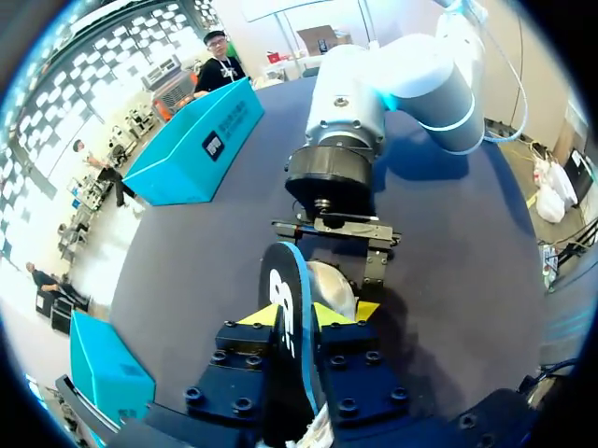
Q1. Tell me if pixel (292, 147) is nearer to the camera than 0.18 metres. Write 1 for yes and 0 for no.
A1. 0

Q2. What depth does the camera see pixel (401, 79) at (metres)? Round it.
A2. 0.14

Q3. Checking: how far is pixel (451, 216) from my camera right now (metres)? Round it.
A3. 0.22

